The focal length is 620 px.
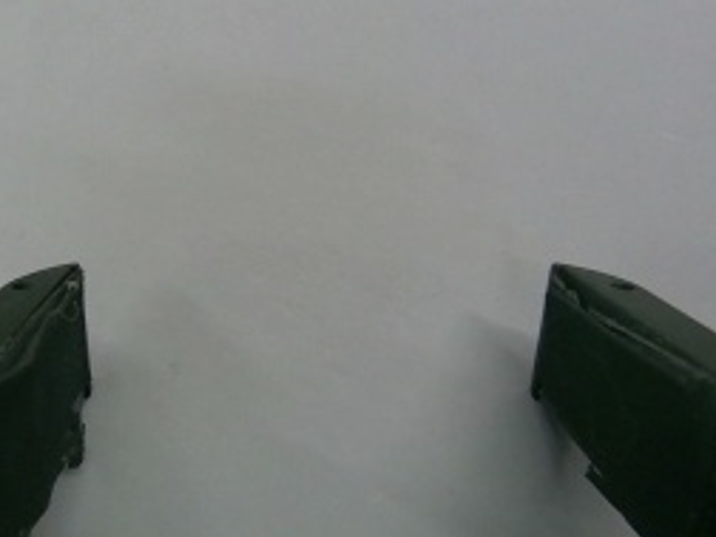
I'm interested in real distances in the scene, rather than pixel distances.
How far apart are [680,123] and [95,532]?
145mm

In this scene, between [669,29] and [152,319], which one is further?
[669,29]

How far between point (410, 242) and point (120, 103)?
0.071 metres

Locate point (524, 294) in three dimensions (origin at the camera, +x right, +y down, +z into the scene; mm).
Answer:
(30, 5, 121)

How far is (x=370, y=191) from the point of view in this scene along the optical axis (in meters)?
0.128

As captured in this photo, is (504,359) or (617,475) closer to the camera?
(617,475)

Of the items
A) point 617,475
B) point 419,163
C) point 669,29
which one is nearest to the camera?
point 617,475

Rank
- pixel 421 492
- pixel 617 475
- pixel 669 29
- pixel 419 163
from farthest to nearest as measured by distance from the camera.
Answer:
pixel 669 29
pixel 419 163
pixel 421 492
pixel 617 475

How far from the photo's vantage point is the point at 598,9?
16.7 centimetres

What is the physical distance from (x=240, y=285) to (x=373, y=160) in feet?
0.133

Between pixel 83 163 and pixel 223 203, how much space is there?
1.24 inches

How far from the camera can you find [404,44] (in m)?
0.152

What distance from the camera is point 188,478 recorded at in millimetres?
95

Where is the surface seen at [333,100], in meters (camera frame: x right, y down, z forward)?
(-0.006, -0.038, 0.140)

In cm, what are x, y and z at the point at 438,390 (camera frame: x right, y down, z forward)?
(1.3, 2.1, 10.8)

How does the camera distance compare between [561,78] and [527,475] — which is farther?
[561,78]

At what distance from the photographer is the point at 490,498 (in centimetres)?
10.1

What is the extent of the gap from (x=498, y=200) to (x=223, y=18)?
8.0 centimetres

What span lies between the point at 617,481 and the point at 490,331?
0.040 metres

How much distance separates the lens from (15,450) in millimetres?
63

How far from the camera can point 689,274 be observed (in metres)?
0.128

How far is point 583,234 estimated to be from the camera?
0.423ft

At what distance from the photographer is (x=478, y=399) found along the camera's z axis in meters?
0.109
